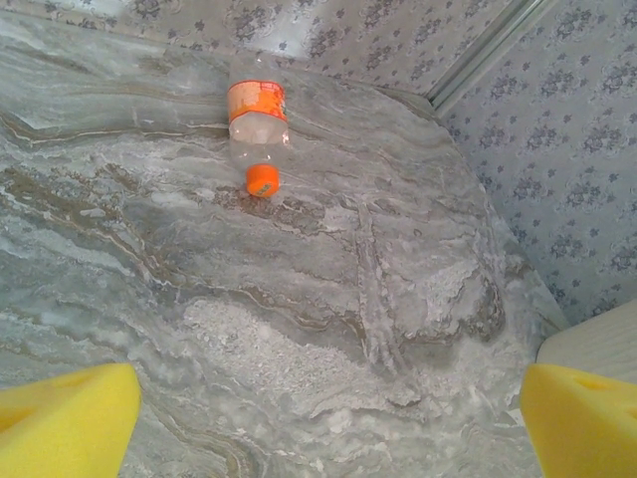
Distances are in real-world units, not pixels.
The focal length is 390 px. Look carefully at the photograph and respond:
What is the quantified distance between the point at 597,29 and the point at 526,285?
15.53 inches

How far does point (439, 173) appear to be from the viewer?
0.601 m

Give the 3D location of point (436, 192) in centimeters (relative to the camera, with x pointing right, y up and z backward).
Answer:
(16.4, 6.8, -56.7)

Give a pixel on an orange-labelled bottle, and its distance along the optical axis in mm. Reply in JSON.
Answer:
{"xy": [258, 124], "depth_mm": 369}

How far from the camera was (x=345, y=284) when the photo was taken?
1.267 ft

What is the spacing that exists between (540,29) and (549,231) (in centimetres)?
33.1

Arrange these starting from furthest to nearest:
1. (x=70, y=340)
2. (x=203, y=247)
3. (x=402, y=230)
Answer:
(x=402, y=230), (x=203, y=247), (x=70, y=340)

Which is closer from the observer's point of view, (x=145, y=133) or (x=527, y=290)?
(x=145, y=133)

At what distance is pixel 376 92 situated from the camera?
63.0 cm

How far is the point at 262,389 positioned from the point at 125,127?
25.3 cm

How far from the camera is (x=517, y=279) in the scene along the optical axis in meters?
0.562

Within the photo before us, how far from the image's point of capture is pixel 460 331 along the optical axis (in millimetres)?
440

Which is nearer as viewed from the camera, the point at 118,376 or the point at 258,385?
the point at 118,376

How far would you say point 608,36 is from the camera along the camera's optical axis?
22.25 inches

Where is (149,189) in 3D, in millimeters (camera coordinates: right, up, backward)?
(-145, 42, -324)

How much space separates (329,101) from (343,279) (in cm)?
27.8

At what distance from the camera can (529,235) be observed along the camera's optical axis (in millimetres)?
682

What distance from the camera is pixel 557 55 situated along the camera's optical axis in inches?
24.25
